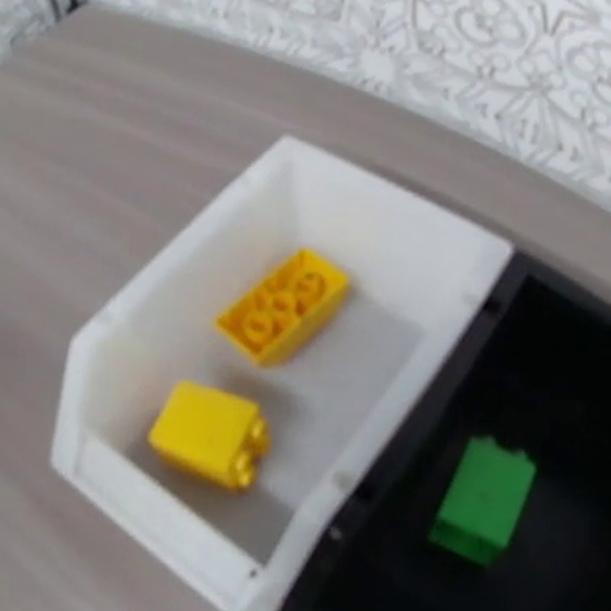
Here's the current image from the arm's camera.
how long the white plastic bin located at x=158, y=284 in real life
0.186 metres.
